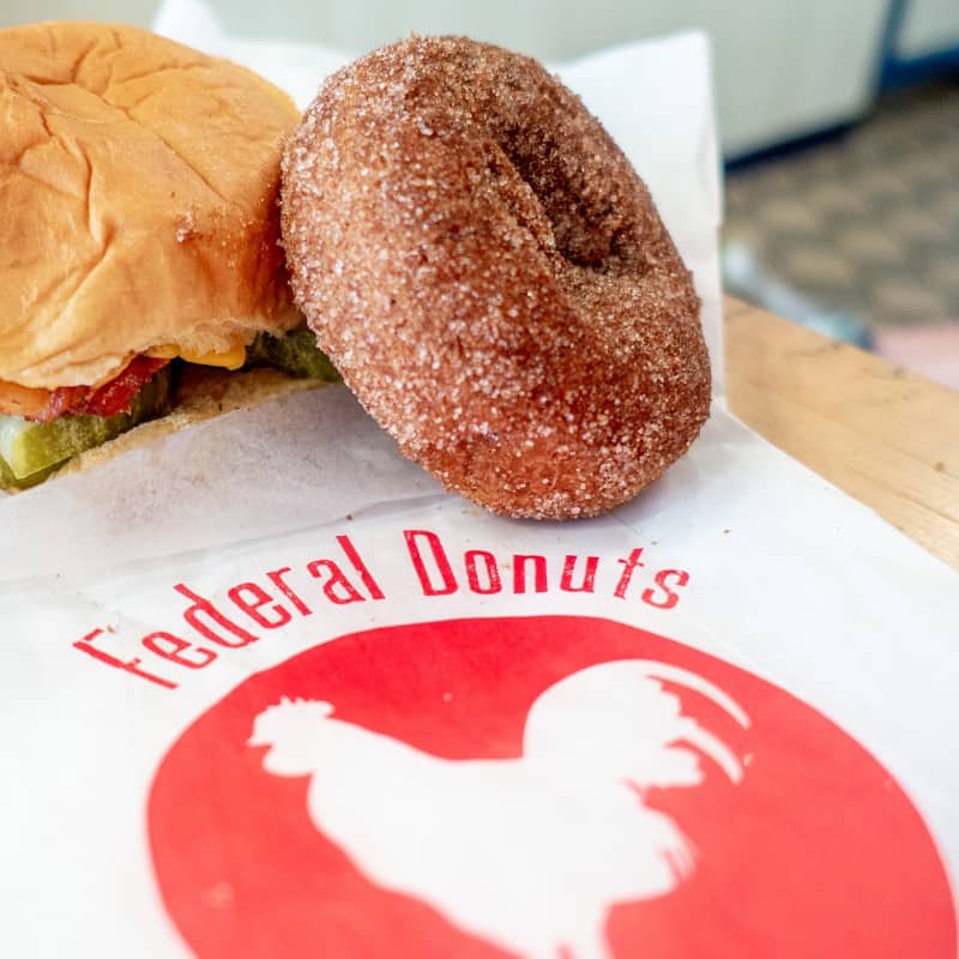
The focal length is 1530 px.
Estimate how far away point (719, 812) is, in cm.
24.5
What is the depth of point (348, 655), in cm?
27.5
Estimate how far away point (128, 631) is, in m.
0.286
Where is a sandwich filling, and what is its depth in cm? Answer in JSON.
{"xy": [10, 409], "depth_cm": 29.7}
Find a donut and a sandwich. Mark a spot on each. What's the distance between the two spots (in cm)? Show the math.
Donut: pixel (492, 278), depth ≈ 27.8 cm
Sandwich: pixel (50, 242), depth ≈ 28.7 cm
Gap across the image ≈ 8.2 cm
Depth gap = 28.7 - 27.8 = 0.9 cm
Straight-line distance = √(gap across the image² + depth gap²) = √(8.2² + 0.9²) = 8.2 cm
